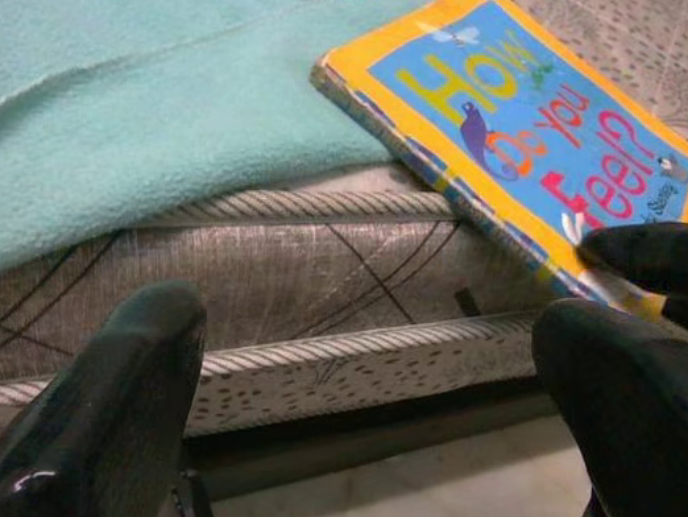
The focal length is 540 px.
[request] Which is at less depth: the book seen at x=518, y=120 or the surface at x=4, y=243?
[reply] The surface at x=4, y=243.
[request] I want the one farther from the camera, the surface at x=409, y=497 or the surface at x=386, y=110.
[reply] The surface at x=409, y=497.
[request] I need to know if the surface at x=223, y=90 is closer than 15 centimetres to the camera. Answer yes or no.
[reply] No.
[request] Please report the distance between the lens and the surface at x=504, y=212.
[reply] Approximately 24.1 centimetres.
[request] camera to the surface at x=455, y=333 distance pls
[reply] Approximately 27.9 centimetres.
